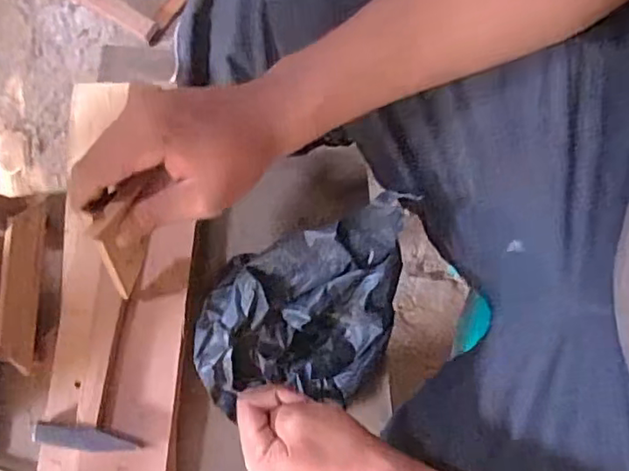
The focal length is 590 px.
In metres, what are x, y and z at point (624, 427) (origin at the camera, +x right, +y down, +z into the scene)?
(0.206, 0.133, 0.404)

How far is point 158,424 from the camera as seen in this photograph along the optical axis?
1.570ft

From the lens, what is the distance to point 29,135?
1.092 m

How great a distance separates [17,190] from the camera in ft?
3.426

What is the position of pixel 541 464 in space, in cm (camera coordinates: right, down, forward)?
(15.8, 16.5, 41.4)

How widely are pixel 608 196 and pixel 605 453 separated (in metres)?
0.176

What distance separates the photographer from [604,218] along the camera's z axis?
17.04 inches

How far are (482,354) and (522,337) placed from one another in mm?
32

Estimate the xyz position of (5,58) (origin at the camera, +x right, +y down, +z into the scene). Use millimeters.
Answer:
(-606, -333, 1149)

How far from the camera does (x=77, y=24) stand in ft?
3.841

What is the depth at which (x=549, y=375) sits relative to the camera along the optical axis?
42.7 centimetres

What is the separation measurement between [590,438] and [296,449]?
203mm

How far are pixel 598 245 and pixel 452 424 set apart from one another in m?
0.162

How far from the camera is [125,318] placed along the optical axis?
49.7 cm

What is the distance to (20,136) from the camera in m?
1.089

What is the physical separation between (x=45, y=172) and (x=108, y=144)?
0.831 metres

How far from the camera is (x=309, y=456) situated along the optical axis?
375mm
